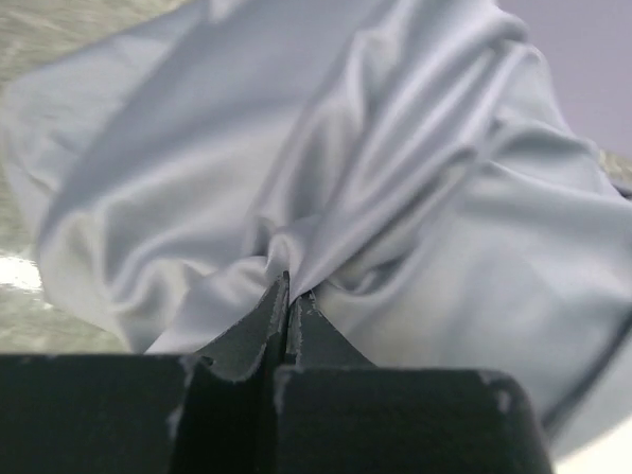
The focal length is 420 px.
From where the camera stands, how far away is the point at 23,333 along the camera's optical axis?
0.306m

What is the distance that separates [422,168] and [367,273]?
0.050 metres

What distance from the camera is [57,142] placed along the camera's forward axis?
0.293 meters

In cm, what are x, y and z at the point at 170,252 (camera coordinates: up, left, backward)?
(-0.9, 8.0, -22.6)

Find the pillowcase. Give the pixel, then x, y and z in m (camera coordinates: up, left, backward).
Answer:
[397, 138], at (0.042, -0.035, -0.179)

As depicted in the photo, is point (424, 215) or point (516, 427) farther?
point (424, 215)

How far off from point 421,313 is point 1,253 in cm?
31.5

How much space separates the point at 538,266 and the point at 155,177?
7.79 inches

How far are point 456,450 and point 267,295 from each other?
3.80 inches

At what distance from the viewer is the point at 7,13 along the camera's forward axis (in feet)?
1.132

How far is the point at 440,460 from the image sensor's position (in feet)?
0.097

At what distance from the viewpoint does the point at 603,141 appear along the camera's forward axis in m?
0.592

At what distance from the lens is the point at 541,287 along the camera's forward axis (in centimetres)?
19.3

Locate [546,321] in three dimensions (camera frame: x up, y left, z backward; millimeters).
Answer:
(-39, -107, -193)

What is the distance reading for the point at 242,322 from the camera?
0.328ft

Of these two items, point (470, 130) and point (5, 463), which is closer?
point (5, 463)

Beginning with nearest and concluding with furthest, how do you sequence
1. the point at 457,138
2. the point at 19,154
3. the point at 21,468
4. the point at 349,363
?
the point at 21,468, the point at 349,363, the point at 457,138, the point at 19,154

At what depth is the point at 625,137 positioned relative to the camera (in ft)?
1.881
